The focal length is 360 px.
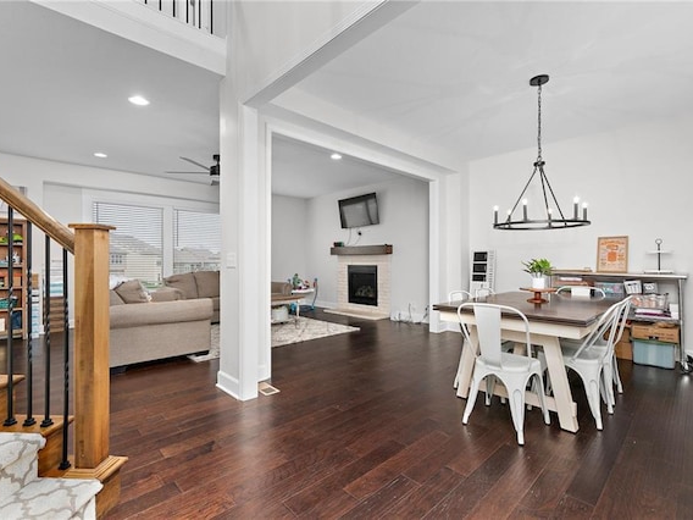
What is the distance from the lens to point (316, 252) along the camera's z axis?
8508 millimetres

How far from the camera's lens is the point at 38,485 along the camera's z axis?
1512mm

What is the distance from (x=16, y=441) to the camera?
148 centimetres

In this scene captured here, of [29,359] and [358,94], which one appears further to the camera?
[358,94]

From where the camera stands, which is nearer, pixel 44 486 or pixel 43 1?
pixel 44 486

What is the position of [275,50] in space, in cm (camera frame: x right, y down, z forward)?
(-51, -147, 252)

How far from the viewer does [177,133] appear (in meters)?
4.34

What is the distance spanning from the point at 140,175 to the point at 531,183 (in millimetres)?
6308

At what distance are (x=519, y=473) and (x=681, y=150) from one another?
4079 mm

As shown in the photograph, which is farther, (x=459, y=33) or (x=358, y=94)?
(x=358, y=94)

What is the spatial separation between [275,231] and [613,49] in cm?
664

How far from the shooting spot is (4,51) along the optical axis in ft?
8.57

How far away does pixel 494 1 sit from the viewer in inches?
88.5

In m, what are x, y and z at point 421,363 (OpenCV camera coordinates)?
(0.81, 1.12, 3.89)

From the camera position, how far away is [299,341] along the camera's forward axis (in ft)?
15.9

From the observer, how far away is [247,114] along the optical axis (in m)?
2.93

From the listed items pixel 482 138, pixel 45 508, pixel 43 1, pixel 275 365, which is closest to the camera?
pixel 45 508

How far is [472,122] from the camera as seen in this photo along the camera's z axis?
13.5 ft

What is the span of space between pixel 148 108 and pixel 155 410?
2.89 metres

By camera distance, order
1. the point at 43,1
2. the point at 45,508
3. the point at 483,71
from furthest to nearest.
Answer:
the point at 483,71 > the point at 43,1 > the point at 45,508

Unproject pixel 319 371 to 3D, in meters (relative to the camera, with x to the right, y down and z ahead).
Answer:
(-0.28, 1.11, 3.56)

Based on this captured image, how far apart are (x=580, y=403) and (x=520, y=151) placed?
3.53m

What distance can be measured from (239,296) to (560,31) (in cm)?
306
